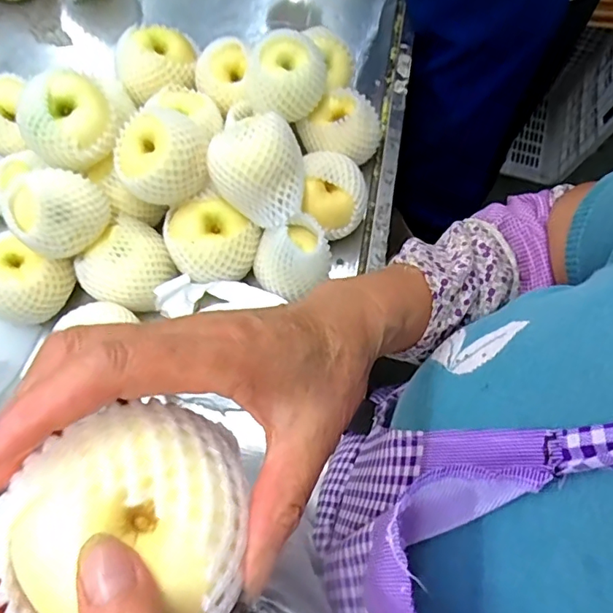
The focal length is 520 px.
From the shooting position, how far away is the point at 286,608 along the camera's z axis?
23.8cm

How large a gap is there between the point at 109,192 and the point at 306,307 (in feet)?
1.277

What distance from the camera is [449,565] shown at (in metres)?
0.220

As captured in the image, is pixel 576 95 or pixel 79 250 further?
pixel 576 95

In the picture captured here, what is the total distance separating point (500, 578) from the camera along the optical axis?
0.643ft

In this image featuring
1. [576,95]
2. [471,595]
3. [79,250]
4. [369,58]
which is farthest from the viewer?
[576,95]

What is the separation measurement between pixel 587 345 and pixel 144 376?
165 mm

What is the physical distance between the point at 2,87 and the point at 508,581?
0.643 meters

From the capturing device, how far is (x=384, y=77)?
71.3 cm

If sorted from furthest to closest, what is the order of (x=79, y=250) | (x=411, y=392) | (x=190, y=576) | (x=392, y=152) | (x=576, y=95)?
(x=576, y=95), (x=392, y=152), (x=79, y=250), (x=411, y=392), (x=190, y=576)

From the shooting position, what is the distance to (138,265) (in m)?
0.521

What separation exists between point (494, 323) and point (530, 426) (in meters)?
0.066

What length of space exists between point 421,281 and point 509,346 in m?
0.066

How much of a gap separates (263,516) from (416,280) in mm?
148

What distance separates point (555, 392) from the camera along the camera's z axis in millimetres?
200

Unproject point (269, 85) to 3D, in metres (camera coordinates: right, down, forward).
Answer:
(-0.038, -0.227, 0.537)

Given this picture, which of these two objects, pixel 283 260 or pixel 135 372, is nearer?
pixel 135 372

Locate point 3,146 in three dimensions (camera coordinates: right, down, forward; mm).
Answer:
(-341, -180, 588)

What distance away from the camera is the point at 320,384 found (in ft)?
0.700

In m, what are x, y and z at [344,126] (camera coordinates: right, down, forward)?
(0.042, -0.197, 0.571)

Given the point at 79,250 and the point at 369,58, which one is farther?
the point at 369,58

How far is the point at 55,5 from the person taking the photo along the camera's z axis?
28.32 inches

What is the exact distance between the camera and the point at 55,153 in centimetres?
50.9
